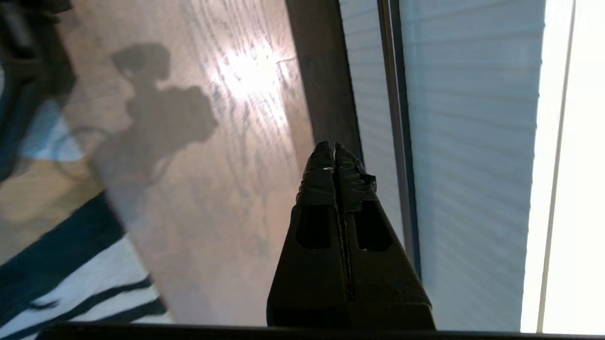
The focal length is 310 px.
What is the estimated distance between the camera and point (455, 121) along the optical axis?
27.7 centimetres

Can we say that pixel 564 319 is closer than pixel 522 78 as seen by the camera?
No

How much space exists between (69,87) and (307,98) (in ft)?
1.279

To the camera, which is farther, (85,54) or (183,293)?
(183,293)

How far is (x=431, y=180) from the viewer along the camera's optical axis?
0.341m

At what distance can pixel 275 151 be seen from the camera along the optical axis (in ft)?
1.961

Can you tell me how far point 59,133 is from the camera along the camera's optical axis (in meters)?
0.483

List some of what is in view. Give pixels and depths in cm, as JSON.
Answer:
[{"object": "handle", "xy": [401, 141], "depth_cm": 35.2}]

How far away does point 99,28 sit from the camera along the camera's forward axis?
1.518 feet

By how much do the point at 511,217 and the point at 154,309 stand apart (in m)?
0.648

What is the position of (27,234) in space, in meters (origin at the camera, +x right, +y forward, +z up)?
(-0.462, 0.507, -0.107)

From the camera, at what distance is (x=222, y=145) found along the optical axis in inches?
22.29

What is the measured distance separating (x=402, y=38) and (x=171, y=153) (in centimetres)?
42.4

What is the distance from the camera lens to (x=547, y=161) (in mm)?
218

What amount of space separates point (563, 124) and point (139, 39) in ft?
1.799

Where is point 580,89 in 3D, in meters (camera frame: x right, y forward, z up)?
(0.183, 0.198, 0.054)

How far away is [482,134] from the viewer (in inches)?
9.91

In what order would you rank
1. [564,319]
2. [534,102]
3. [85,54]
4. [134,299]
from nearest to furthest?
[534,102] < [564,319] < [85,54] < [134,299]
